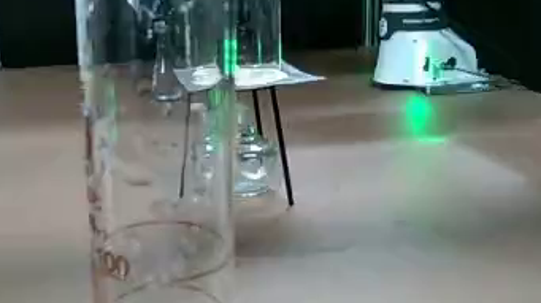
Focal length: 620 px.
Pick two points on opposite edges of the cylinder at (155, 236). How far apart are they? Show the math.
Physical size ≈ 2.9 cm
Edge pixels: (91, 239), (232, 234)
Size in the image = √((232 - 91)² + (239 - 234)²) = 141 px
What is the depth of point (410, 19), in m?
1.166
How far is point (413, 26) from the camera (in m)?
1.167
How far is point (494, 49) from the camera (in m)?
1.273
